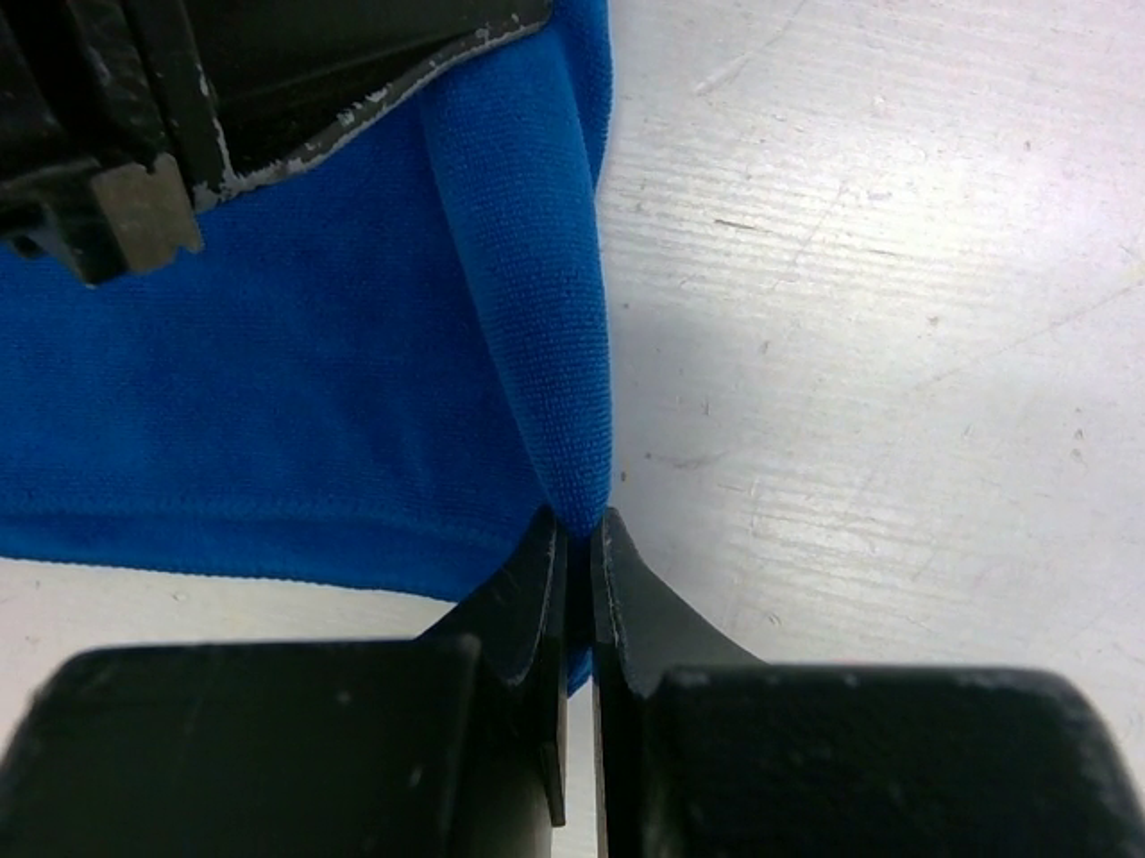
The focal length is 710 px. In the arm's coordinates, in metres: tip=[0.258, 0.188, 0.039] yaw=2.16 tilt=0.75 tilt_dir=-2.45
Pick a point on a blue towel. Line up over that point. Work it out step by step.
Blue towel: at (347, 397)
Going straight down, the gripper lands at: (592, 497)
Gap right in the image: about -0.060 m
Gap up in the image: about 0.025 m
Image right, in the arm's axes = (cos(yaw), sin(yaw)) = (cos(2.16), sin(2.16)) = (-0.556, 0.831)
Image up, in the arm's axes = (-sin(yaw), cos(yaw)) = (-0.831, -0.556)
Move = gap right * image right + gap up * image up = -0.060 * (-0.556, 0.831) + 0.025 * (-0.831, -0.556) = (0.013, -0.064) m
Goal = tip + move = (0.258, 0.188) + (0.013, -0.064) = (0.271, 0.124) m
Distance to move = sqrt(0.013^2 + (-0.064)^2) = 0.065 m
Already lined up (within 0.02 m)? 0.065 >= 0.02, so no
